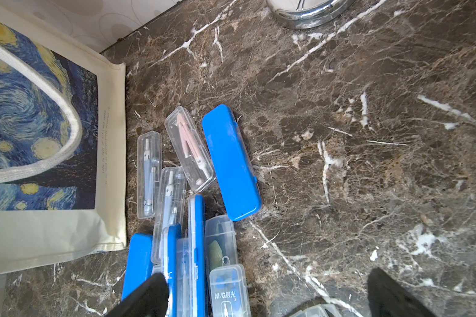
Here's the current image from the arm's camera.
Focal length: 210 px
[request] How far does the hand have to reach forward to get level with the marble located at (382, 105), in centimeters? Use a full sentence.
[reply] Moving straight along its axis, the tool tip reaches the level of the marble located at (382, 105) after 17.6 centimeters.
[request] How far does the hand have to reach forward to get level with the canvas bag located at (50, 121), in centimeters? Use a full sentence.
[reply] Moving straight along its axis, the tool tip reaches the level of the canvas bag located at (50, 121) after 21.7 centimeters.
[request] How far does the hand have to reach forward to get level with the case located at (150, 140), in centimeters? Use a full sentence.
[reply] Moving straight along its axis, the tool tip reaches the level of the case located at (150, 140) after 27.9 centimeters.
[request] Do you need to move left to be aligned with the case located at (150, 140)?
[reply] yes
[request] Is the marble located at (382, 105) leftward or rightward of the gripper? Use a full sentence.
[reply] Relative to the gripper, the marble located at (382, 105) is on the right.
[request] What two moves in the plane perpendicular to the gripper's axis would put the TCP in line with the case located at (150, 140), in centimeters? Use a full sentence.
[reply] It's 20.8 centimeters left and 3.7 centimeters down in the gripper's frame.
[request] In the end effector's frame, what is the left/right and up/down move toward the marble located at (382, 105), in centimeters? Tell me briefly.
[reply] Go 13.0 centimeters right and 4.0 centimeters up.
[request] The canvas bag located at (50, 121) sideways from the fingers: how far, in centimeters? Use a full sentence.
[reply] The horizontal offset in the image from the tool tip to the canvas bag located at (50, 121) is 30.4 centimeters left.
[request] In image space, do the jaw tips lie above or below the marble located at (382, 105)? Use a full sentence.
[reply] The jaw tips appear below the marble located at (382, 105) in the camera image.
